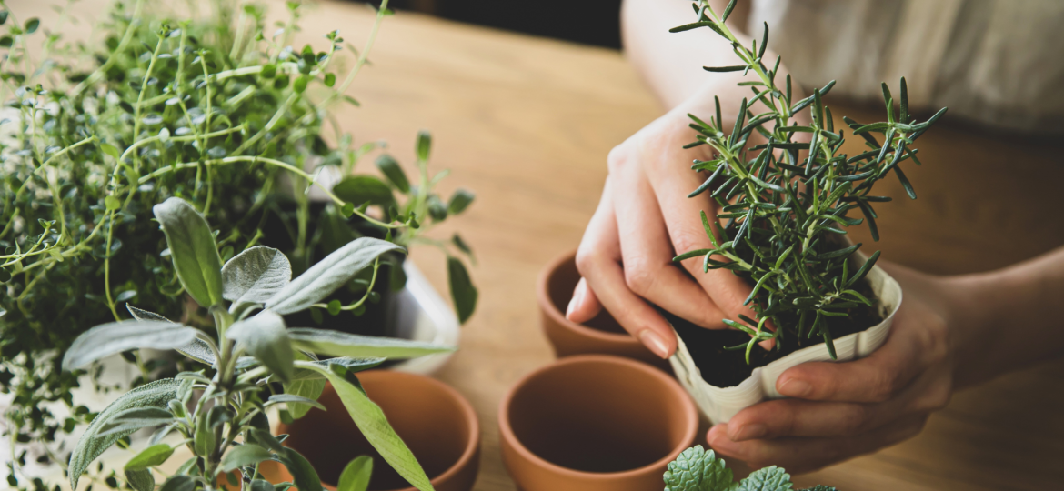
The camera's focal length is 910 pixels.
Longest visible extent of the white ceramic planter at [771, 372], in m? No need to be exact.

0.09 meters.

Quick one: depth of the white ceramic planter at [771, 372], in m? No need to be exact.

0.37 meters.

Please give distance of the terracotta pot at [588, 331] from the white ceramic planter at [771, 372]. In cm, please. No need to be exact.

10 centimeters.

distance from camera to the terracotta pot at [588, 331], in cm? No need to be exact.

45 centimeters.

